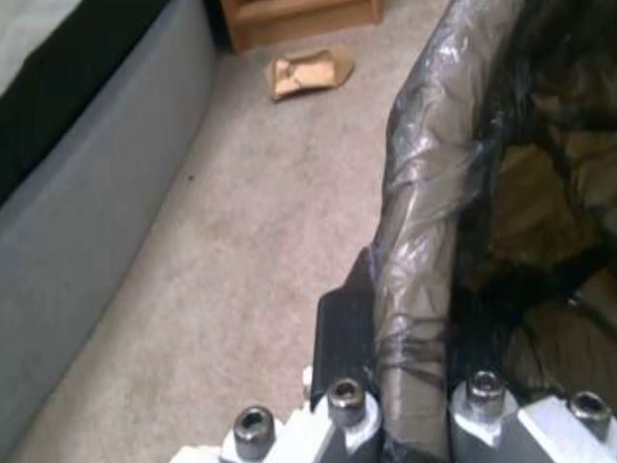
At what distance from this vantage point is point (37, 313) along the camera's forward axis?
661 millimetres

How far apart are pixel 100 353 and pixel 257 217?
0.915ft

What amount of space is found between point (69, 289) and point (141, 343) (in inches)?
4.69

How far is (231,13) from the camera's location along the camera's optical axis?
121.6 cm

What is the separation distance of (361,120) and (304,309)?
370 mm

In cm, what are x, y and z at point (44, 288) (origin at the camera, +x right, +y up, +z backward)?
(-35.7, -5.9, -67.1)

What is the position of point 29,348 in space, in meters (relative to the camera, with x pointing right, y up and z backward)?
(-0.366, -0.117, -0.649)

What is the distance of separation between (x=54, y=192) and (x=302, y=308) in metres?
0.37

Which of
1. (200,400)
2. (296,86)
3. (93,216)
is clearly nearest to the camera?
(200,400)

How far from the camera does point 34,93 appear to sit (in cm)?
69.4

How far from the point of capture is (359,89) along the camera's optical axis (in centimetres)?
97.7

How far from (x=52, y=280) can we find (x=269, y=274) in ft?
0.97

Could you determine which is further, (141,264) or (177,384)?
(141,264)

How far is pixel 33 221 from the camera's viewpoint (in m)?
0.66

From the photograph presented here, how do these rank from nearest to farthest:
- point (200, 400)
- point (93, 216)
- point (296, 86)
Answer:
point (200, 400)
point (93, 216)
point (296, 86)

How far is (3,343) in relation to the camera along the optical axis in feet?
2.03

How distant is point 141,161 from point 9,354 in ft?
1.06

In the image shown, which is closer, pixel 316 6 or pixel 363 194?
pixel 363 194

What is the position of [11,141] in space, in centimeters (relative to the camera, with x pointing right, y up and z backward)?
(-38.8, 8.8, -65.8)

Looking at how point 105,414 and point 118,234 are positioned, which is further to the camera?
point 118,234

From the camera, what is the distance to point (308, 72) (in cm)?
103.5

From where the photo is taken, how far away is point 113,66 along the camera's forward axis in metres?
0.85

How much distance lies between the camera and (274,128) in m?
0.97
